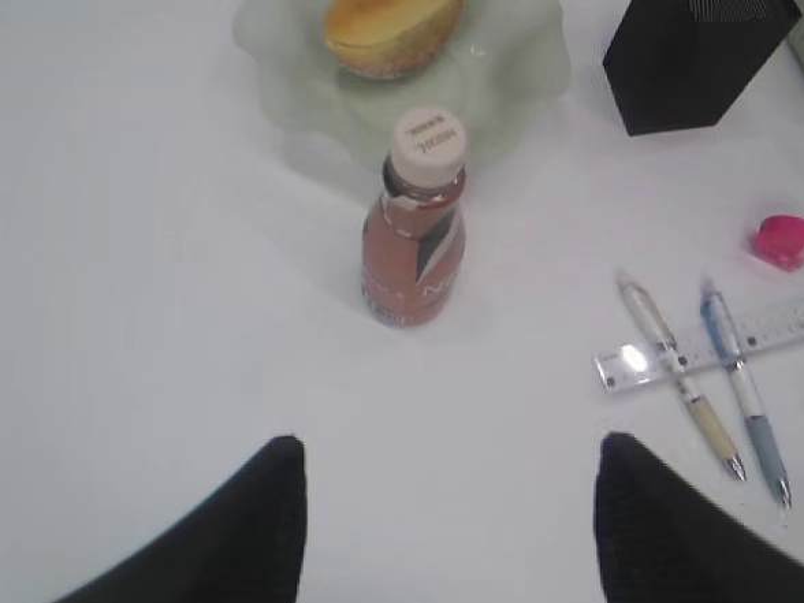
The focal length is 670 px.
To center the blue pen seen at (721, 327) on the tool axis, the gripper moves 0.177 m to the right and 0.096 m down.
